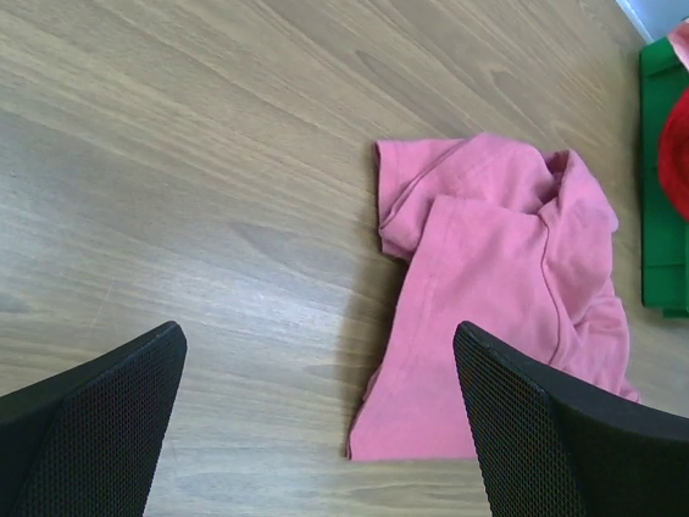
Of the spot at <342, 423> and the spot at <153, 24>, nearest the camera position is the spot at <153, 24>.
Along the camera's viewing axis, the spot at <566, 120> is 50.3 cm out.
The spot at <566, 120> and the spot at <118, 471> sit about 52.5 cm from each other.
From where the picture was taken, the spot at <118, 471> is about 10.4 cm away.
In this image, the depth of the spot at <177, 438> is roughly 23.4 cm.
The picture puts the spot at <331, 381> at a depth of 29.4 cm.
